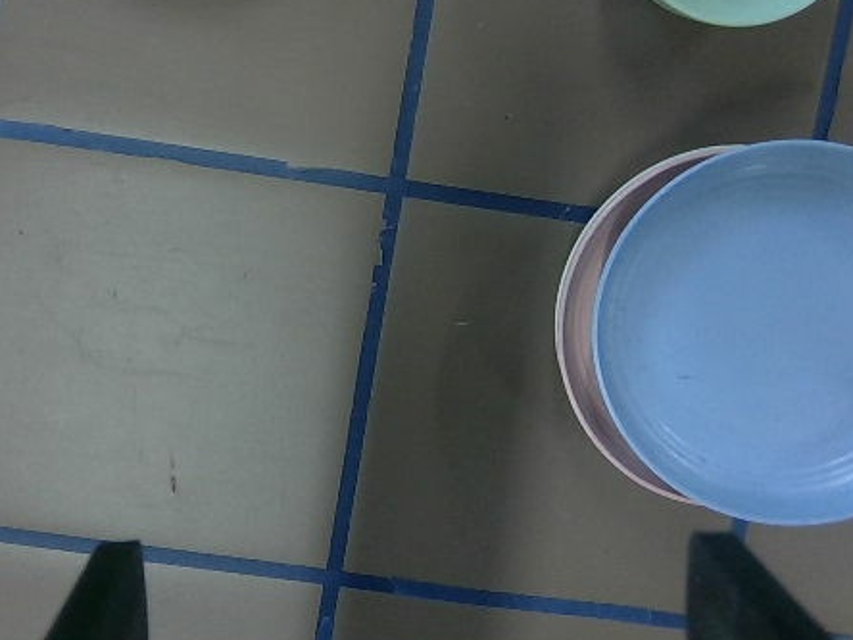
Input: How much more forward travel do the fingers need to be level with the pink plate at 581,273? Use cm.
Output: Roughly 34.7 centimetres.
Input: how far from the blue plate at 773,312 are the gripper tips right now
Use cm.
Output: Roughly 38.2 centimetres.
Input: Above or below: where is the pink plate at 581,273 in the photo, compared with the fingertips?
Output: Above.
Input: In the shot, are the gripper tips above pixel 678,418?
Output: No.
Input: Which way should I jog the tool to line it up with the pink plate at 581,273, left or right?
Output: Right.
